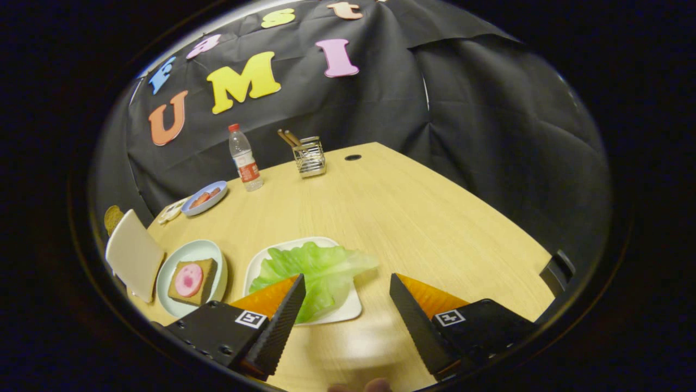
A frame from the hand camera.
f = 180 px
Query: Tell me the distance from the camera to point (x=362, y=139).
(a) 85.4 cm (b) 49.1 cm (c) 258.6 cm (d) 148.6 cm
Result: (a)
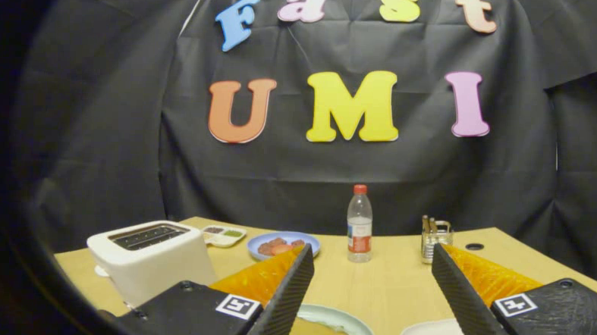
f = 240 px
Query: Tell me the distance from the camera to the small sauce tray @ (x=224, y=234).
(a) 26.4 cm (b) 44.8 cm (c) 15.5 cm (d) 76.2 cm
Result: (d)
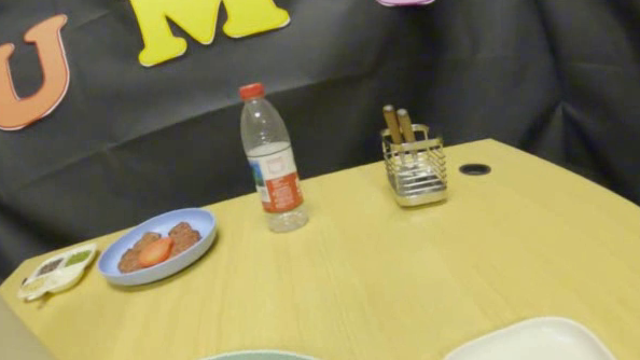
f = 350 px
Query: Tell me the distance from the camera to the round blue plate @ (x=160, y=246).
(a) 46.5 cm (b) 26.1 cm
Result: (a)
